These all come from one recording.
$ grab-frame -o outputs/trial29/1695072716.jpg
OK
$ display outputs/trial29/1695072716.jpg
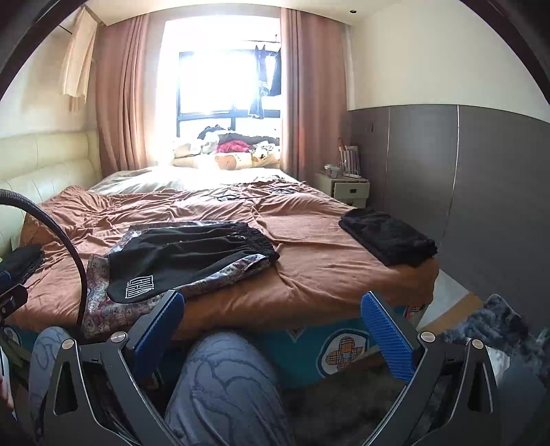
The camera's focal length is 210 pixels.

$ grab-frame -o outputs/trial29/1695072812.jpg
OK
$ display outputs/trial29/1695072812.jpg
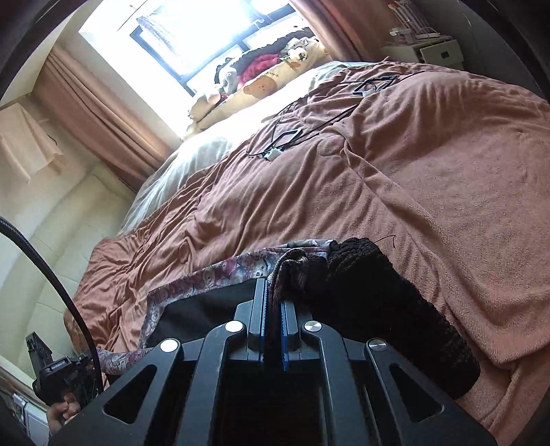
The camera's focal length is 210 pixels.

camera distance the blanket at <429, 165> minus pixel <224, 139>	-0.68m
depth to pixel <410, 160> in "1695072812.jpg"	0.24m
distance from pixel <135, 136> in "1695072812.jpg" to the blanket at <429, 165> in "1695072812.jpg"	1.59m
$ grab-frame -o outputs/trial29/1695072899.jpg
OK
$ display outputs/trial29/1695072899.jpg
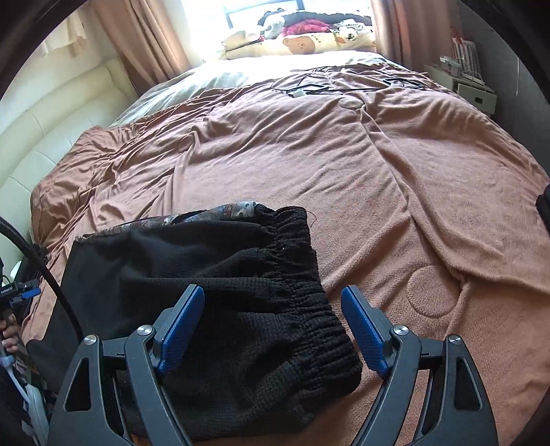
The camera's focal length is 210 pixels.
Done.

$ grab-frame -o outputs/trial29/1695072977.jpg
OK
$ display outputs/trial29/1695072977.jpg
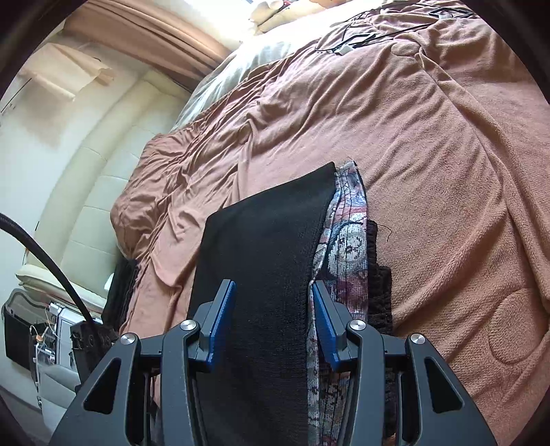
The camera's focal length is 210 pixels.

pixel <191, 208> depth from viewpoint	0.50m
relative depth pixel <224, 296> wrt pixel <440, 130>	-0.03m
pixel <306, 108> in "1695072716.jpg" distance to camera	1.73m
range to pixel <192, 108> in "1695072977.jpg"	0.98m
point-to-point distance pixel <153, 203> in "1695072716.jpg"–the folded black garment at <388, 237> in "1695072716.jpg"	1.06m
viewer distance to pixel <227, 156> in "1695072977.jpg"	0.48m
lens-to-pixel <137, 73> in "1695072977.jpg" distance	1.10m
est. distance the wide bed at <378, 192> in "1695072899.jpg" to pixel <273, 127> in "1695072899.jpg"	0.22m
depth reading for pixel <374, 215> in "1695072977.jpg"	0.16m
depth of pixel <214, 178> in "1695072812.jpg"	0.67m
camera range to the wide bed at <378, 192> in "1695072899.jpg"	0.21m
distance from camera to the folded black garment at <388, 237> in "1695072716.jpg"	0.55m
